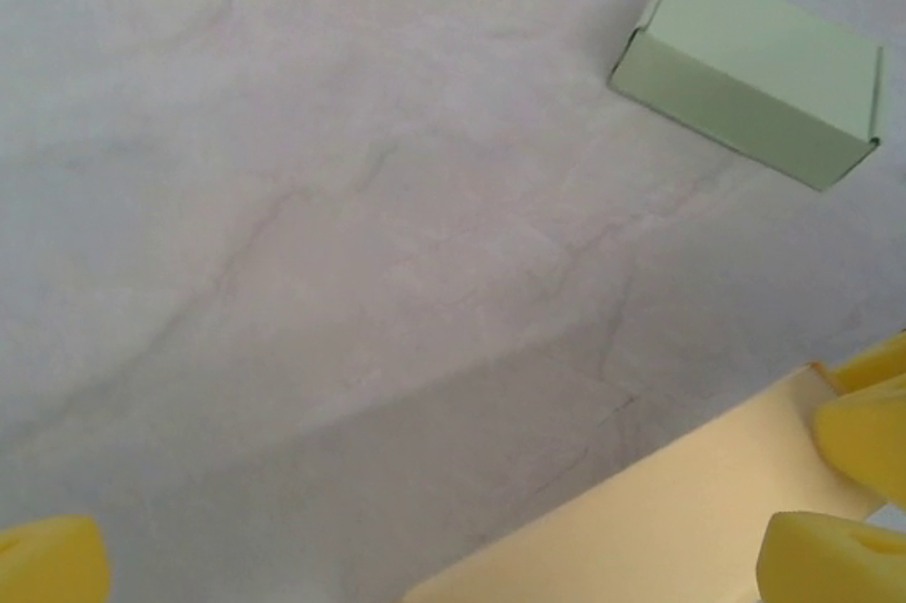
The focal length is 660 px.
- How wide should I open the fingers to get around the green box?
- ~149 millimetres
